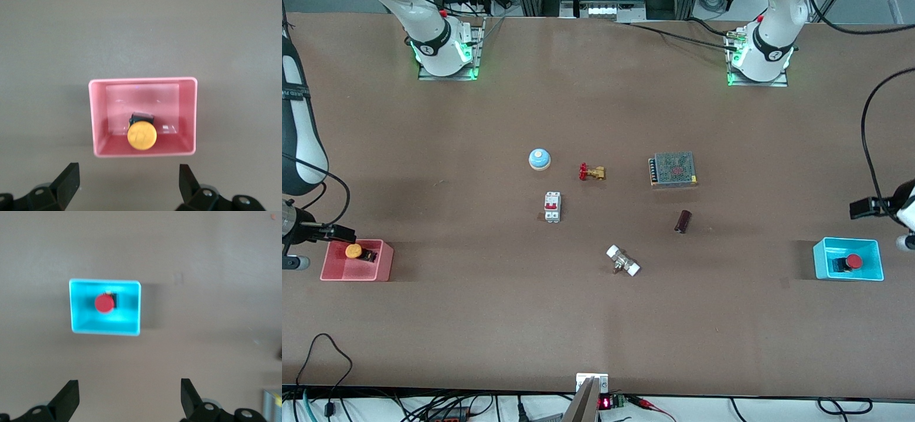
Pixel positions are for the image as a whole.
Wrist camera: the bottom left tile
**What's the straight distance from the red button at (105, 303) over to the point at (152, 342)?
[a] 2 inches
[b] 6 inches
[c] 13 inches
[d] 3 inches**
[b]

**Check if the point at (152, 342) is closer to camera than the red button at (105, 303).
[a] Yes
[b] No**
[b]

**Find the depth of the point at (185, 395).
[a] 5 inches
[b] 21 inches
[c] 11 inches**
[a]

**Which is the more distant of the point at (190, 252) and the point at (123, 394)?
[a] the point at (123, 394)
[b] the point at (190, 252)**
[a]

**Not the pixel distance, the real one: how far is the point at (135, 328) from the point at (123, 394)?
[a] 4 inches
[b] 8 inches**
[b]

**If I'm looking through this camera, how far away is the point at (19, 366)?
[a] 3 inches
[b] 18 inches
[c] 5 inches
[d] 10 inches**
[b]

